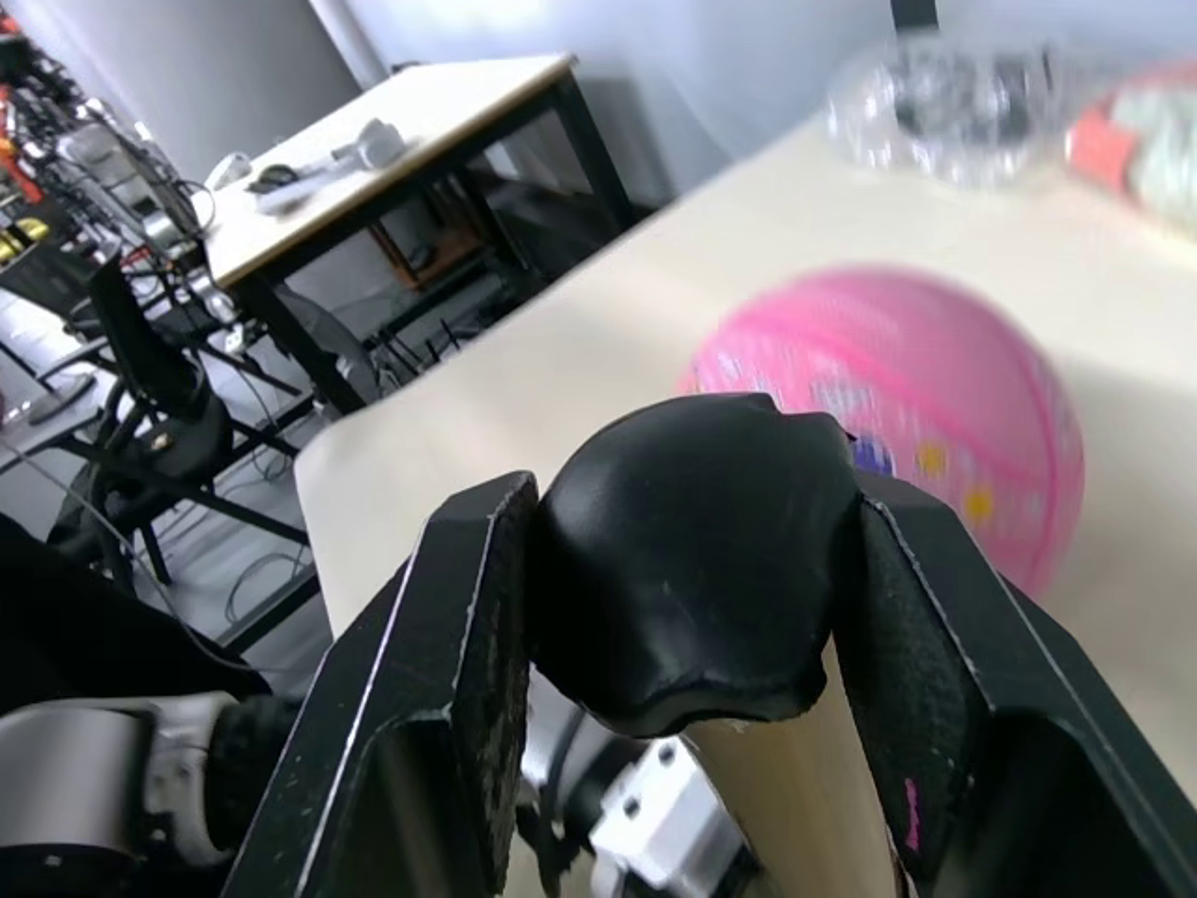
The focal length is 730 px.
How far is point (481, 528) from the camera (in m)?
0.077
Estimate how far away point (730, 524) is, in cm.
7.8
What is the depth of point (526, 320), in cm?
77.0
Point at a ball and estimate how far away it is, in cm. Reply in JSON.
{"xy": [915, 395], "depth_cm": 24.8}
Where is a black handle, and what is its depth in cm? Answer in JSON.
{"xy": [687, 552], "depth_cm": 7.7}
